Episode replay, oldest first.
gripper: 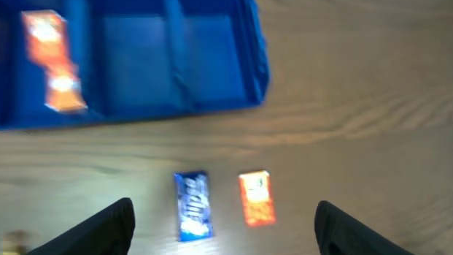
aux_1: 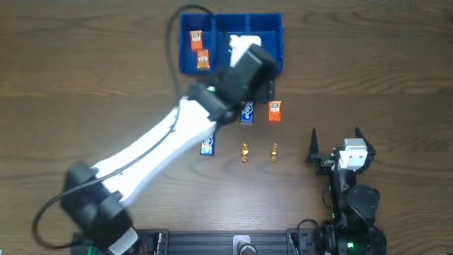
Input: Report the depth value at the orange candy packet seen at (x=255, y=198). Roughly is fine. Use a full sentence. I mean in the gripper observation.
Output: Relative to the camera, the orange candy packet seen at (x=255, y=198) sits at a depth of 0.29 m.
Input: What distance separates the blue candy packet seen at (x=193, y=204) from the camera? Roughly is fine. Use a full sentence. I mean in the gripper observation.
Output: The distance between the camera and the blue candy packet seen at (x=193, y=204) comes out to 0.26 m.
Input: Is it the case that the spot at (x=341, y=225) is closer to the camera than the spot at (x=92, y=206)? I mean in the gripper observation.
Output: yes
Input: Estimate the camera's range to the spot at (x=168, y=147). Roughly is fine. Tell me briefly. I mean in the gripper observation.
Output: The spot at (x=168, y=147) is at a depth of 0.28 m.
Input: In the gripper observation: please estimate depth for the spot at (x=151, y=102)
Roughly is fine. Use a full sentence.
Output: Along the camera's viewing axis, the spot at (x=151, y=102) is 0.27 m out.
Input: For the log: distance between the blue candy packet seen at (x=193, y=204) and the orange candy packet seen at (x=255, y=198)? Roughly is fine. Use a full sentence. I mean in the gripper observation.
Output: The estimated distance from the orange candy packet seen at (x=255, y=198) to the blue candy packet seen at (x=193, y=204) is 0.08 m.
